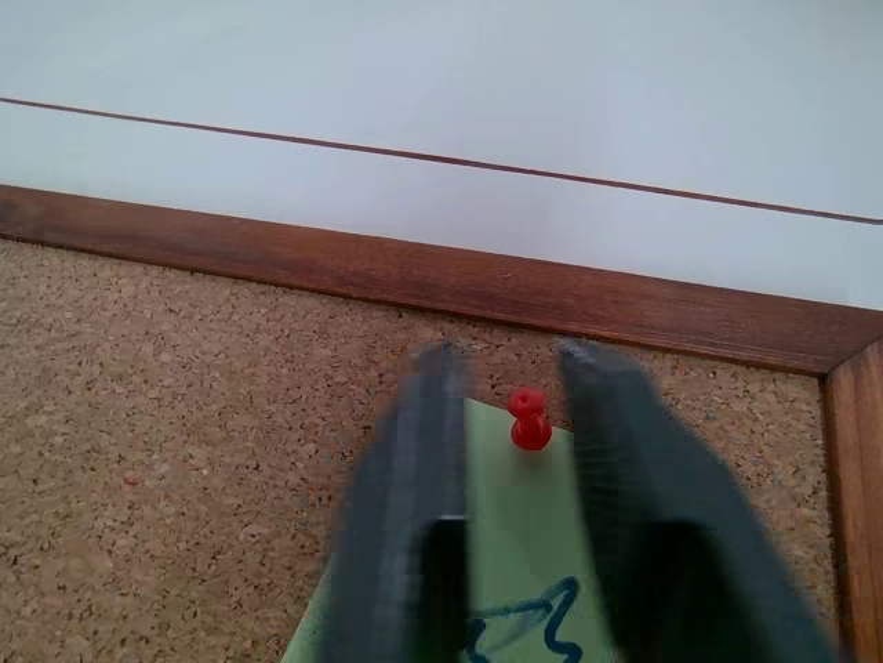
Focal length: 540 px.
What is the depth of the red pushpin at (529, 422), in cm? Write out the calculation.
True size ~ 1.3 cm
Edge pixels: (525, 386), (533, 449)
Apparent size = sqrt((533 - 525)**2 + (449 - 386)**2) = 64 px
Depth = focal length * true size / apparent size = 540 * 1.3 / 64 = 11.0 cm
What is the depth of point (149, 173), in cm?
18.7
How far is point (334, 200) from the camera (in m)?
0.172
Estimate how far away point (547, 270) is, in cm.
13.5
